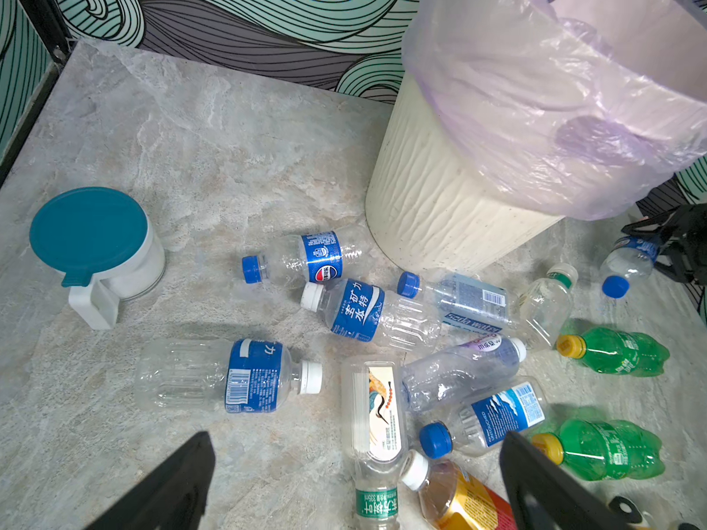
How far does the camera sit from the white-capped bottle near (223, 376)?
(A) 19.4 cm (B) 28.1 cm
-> (B)
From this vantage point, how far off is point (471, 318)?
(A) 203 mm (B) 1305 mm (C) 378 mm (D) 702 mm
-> (C)
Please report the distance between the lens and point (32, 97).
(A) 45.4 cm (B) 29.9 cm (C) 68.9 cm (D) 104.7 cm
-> (A)
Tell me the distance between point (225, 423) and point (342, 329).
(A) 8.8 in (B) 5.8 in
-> (B)
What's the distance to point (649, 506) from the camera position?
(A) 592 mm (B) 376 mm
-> (B)
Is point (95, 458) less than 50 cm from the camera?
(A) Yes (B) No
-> (A)
